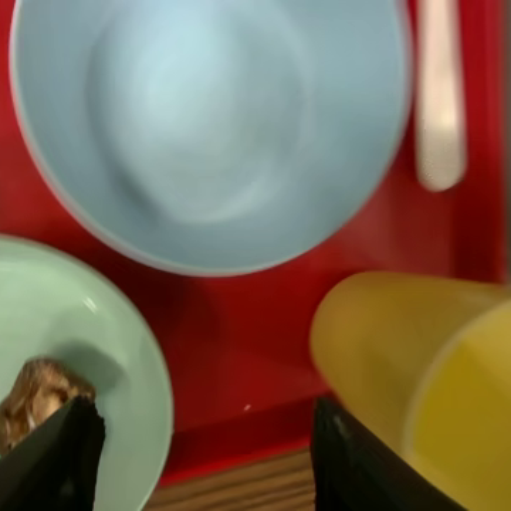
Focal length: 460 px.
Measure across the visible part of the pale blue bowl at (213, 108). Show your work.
Real size ≈ 11.7 cm
Opposite edges: (24, 137), (400, 137)
Size in pixels = 400 - 24 = 376 px
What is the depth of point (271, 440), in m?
0.20
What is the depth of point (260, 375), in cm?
20.8
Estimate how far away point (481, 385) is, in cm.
17.1
